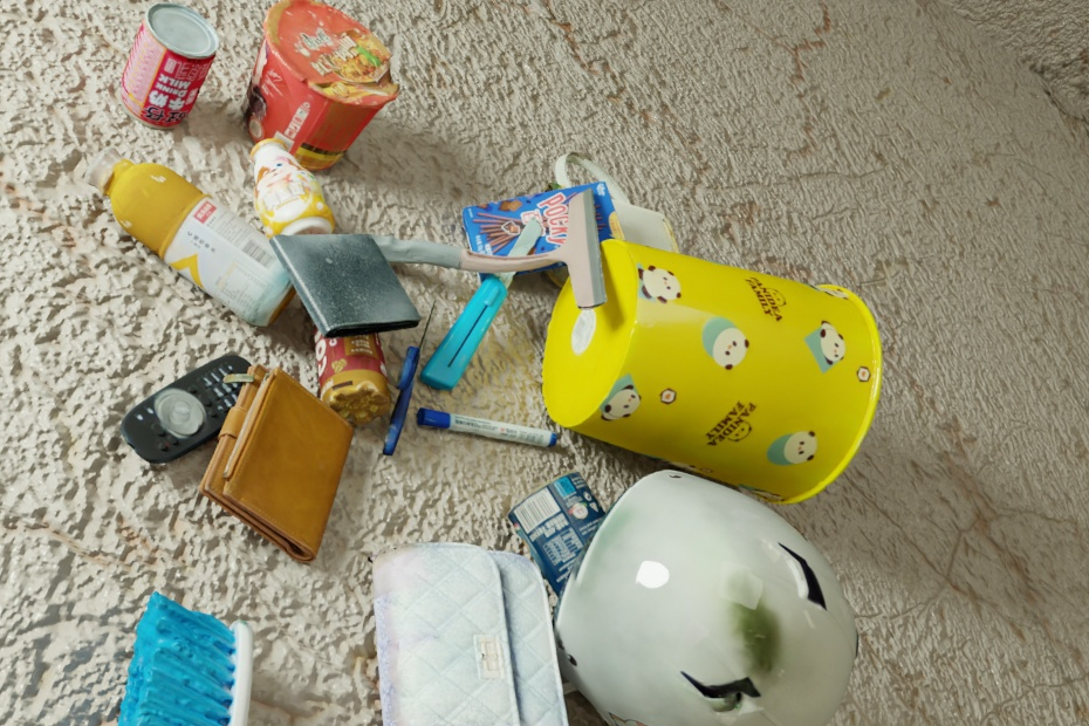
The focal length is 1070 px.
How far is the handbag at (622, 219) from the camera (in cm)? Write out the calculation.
Opposite edges: (556, 159), (679, 251)
Real span across the line of sight ≈ 17.4 cm
Apparent span = √((679 − 556)² + (251 − 159)²) = 154 px
Depth = focal length × real span / apparent span = 1070 × 17.4 / 154 = 120.9 cm
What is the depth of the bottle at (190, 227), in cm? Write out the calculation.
Opposite edges: (93, 162), (287, 303)
Real span across the line of sight ≈ 20.0 cm
Apparent span = √((287 − 93)² + (303 − 162)²) = 240 px
Depth = focal length × real span / apparent span = 1070 × 20.0 / 240 = 89.2 cm
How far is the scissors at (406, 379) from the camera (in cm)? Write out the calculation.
Opposite edges: (434, 303), (391, 455)
Real span across the line of sight ≈ 13.6 cm
Apparent span = √((434 − 391)² + (455 − 303)²) = 158 px
Depth = focal length × real span / apparent span = 1070 × 13.6 / 158 = 92.1 cm
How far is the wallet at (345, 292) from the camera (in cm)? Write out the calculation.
Opposite edges: (272, 238), (418, 323)
Real span across the line of sight ≈ 14.3 cm
Apparent span = √((418 − 272)² + (323 − 238)²) = 169 px
Depth = focal length × real span / apparent span = 1070 × 14.3 / 169 = 90.5 cm
